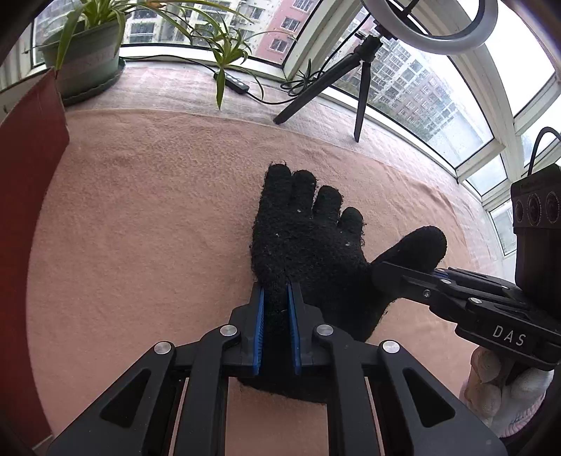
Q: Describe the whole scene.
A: A black glove lies on a pinkish-brown cloth, with a gripper's jaws over it and another black gripper reaching in from the right. A potted plant and a ring light on a black tripod stand near large windows. Apartment buildings are visible outside.
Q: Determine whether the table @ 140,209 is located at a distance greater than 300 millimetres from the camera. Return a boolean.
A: false
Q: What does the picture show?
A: Robotic grippers are at a black glove on a cloth-covered surface beside windows.
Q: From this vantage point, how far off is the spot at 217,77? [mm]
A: 232 millimetres
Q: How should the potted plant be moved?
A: Hold the pot, keep it upright.
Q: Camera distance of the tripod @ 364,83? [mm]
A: 264 millimetres
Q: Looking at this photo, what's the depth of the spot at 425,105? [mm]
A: 449 millimetres
